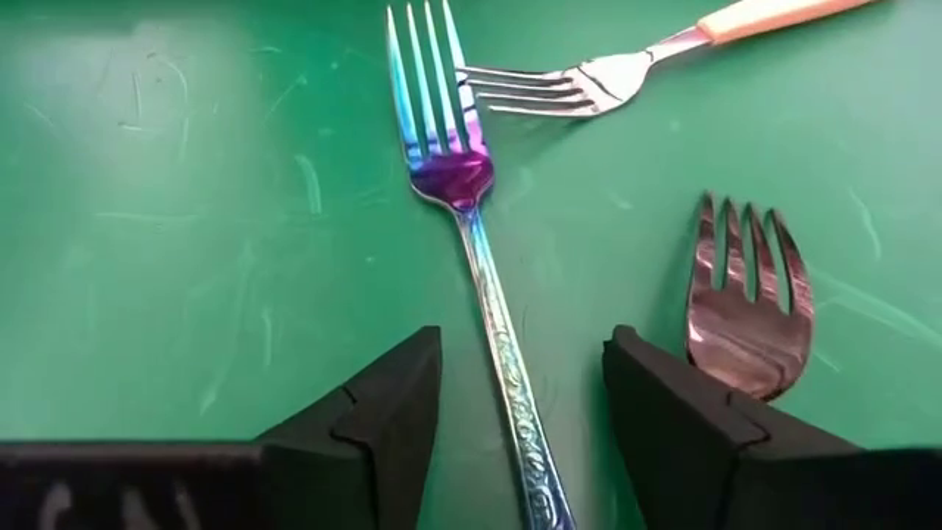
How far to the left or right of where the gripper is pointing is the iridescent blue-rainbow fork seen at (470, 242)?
Best guess: 1.2 centimeters to the left.
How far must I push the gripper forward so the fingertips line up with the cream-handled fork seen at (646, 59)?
6.4 centimeters from the fingertips.
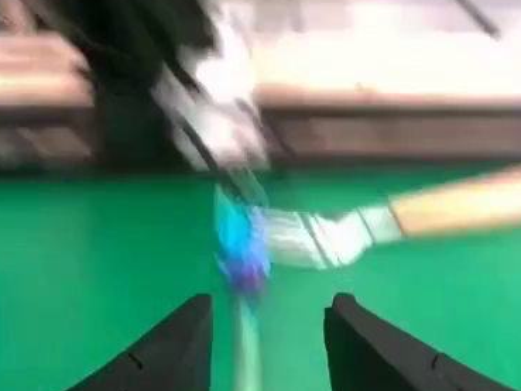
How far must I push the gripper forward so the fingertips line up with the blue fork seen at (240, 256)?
15.0 centimeters from the fingertips.
